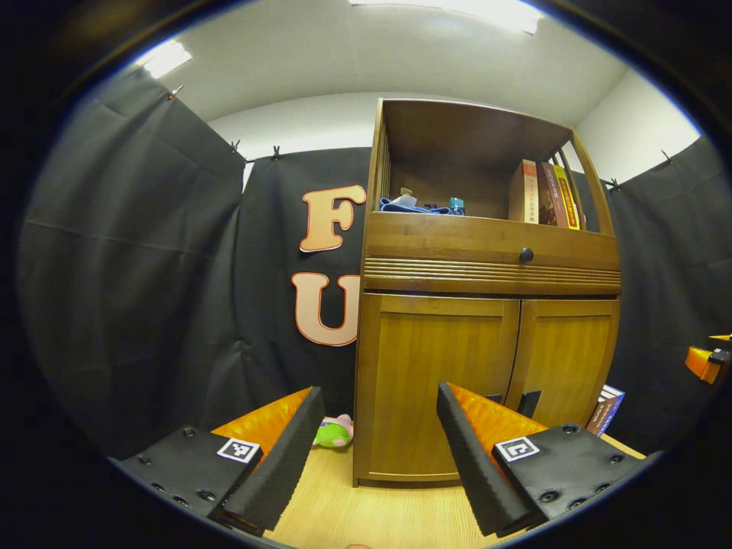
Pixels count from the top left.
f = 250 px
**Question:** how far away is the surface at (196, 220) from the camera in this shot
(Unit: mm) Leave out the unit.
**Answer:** 760

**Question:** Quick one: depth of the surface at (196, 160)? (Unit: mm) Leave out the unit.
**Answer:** 718

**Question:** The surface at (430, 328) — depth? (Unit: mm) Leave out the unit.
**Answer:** 374

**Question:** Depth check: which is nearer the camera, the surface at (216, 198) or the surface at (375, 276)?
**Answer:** surface at (375, 276)

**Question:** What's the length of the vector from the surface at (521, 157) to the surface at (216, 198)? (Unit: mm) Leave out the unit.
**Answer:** 1253

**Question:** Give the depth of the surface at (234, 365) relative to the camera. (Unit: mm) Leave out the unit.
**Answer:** 830

